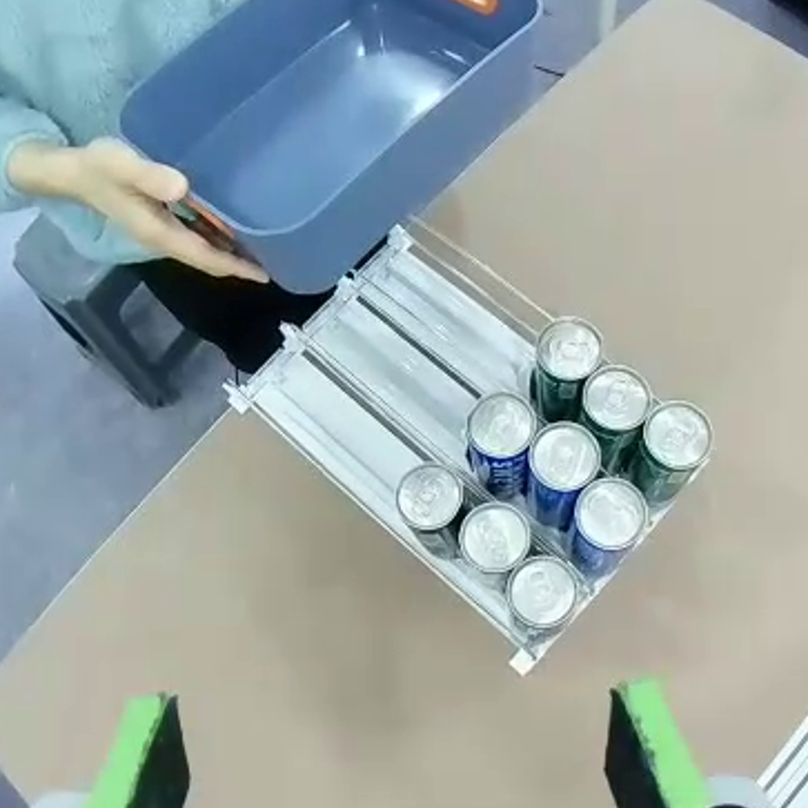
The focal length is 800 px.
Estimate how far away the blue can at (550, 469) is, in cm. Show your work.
Actual size ≈ 4.3 cm
Endpoints: (531, 460), (585, 487)
Size in pixels = √((585 − 531)² + (487 − 460)²) = 60 px
Depth = focal length × actual size / size in pixels = 800 × 4.3 / 60 = 57.3 cm
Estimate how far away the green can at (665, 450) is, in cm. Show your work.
Actual size ≈ 4.7 cm
Endpoints: (643, 431), (693, 473)
Size in pixels = √((693 − 643)² + (473 − 431)²) = 65 px
Depth = focal length × actual size / size in pixels = 800 × 4.7 / 65 = 57.8 cm
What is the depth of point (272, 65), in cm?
59.0
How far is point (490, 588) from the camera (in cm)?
67.7
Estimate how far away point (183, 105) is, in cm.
55.7
